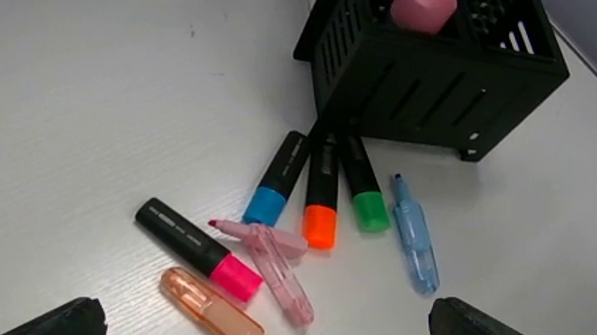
Operator: Does aligning the hand with the blue-capped marker at pixel (x=406, y=211) involve moving right? (yes/no)
Robot: Yes
Operator: Does aligning the hand with the pink pen at pixel (x=265, y=253) involve moving right? (yes/no)
Robot: No
Operator: Does aligning the hand with the orange marker at pixel (x=205, y=307) involve moving right? (yes/no)
Robot: No
Operator: find the forward offset of the pink pen at pixel (x=265, y=253) from the fingertips along the gripper's pointing direction
Tell me briefly.
Robot: 18.4 cm in the pointing direction.
Operator: What's the along-axis gap between the gripper tips and the blue-capped marker at pixel (x=406, y=211)? Tell me briefly.
Robot: Close to 25.3 cm.
Operator: Would the hand remain short of the orange marker at pixel (x=205, y=307) following a 6 cm forward move along its axis? (yes/no)
Robot: Yes
